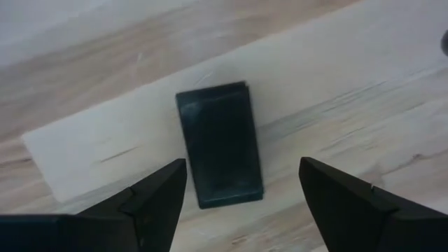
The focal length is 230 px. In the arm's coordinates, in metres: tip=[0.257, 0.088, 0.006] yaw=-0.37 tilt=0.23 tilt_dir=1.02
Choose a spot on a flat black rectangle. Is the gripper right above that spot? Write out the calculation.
Flat black rectangle: at (220, 154)
Where the gripper would land: (244, 164)
Offset right in the image ≈ -0.013 m
Offset up in the image ≈ 0.005 m
Image right, in the arm's axes = (cos(yaw), sin(yaw)) = (cos(-0.37), sin(-0.37)) = (0.932, -0.362)
Image up, in the arm's axes = (-sin(yaw), cos(yaw)) = (0.362, 0.932)
Move = offset right × image right + offset up × image up = -0.013 × (0.932, -0.362) + 0.005 × (0.362, 0.932) = (-0.010, 0.009) m
Goal = tip + move = (0.257, 0.088) + (-0.010, 0.009) = (0.247, 0.097) m
Length of the move = √((-0.010)² + 0.009²) = 0.013 m
Lined up (within 0.02 m)? 0.013 < 0.02, so yes
